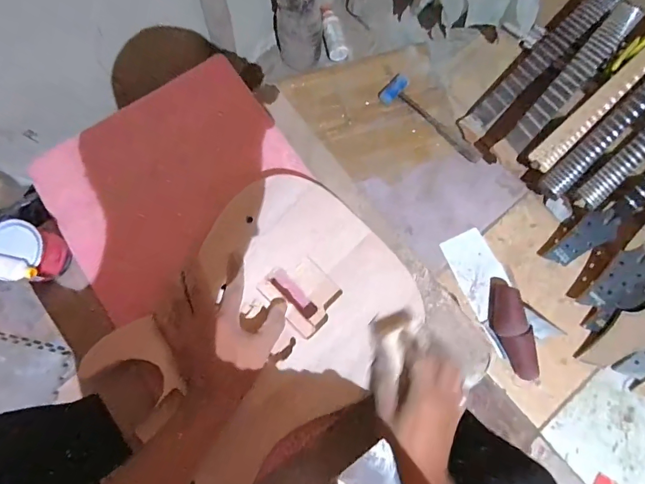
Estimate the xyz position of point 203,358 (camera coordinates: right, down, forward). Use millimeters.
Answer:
(-140, 138, 473)

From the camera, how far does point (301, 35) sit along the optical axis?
90.6cm

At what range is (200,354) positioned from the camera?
47.4 centimetres

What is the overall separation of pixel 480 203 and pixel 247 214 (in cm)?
69.3

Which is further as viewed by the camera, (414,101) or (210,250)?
(414,101)

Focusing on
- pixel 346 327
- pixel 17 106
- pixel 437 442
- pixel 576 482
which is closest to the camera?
pixel 437 442

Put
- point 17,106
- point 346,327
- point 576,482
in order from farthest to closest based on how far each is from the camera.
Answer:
point 576,482
point 17,106
point 346,327

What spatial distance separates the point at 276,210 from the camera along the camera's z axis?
0.517 meters

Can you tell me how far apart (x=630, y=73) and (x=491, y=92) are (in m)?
0.309

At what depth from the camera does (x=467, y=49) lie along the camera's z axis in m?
1.064

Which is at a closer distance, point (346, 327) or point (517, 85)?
point (346, 327)

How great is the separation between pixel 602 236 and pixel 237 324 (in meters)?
0.884

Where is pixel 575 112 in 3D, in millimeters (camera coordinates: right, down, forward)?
(603, -307, 944)

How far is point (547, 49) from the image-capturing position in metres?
1.000

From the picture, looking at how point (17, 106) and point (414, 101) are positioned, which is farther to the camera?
point (414, 101)

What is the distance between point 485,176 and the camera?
0.997 m

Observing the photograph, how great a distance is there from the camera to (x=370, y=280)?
1.648ft

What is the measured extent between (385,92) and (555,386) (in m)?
0.807

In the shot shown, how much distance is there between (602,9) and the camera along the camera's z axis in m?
0.975

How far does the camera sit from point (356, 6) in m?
1.046

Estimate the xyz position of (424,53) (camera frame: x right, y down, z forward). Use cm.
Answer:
(26.9, -49.6, 104.2)

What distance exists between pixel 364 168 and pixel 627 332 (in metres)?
0.704

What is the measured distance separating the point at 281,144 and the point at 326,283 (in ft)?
0.711
